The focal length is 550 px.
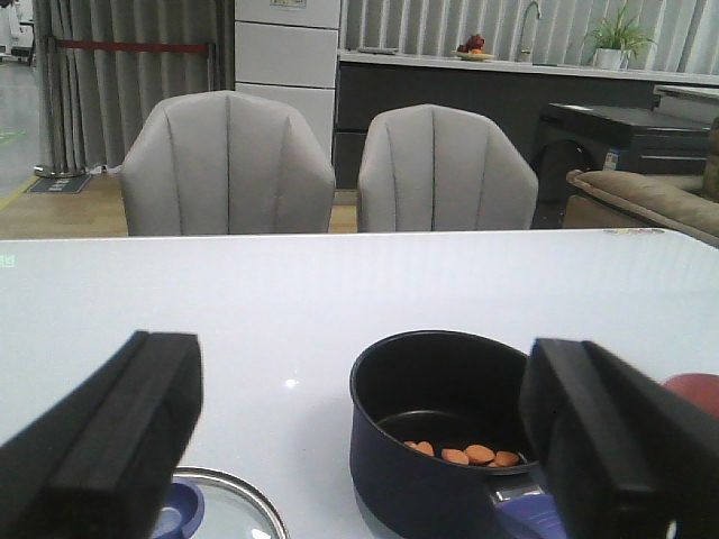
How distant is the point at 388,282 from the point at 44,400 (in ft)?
1.482

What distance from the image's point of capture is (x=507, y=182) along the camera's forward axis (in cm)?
143.3

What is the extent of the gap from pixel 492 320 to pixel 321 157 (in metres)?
0.734

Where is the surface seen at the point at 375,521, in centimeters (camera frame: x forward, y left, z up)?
(40.9, -1.1, -20.4)

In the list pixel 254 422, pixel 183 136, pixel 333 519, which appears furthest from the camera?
pixel 183 136

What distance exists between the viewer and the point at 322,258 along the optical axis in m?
0.864

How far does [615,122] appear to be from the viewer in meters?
2.077

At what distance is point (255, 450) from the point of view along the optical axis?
468 millimetres

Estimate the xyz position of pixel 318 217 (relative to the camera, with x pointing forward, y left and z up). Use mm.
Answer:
(1334, 102, 66)

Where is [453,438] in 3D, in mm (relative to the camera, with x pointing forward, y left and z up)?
(495, -83, -174)

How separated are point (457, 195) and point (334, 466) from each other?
110.2 centimetres

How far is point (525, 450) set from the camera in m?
0.468

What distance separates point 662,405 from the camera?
7.8 centimetres

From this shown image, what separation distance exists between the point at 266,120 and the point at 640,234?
880 millimetres

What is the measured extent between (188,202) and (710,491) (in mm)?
1341

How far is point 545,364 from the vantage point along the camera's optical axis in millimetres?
96

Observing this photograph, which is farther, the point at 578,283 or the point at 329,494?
the point at 578,283

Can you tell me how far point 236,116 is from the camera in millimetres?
1369

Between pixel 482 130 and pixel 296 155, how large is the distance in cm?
50.8

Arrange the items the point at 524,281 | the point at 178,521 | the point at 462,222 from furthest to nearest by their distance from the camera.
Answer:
the point at 462,222, the point at 524,281, the point at 178,521

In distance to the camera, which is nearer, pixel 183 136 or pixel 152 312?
pixel 152 312

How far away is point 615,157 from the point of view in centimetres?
204.1

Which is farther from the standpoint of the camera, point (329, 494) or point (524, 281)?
point (524, 281)
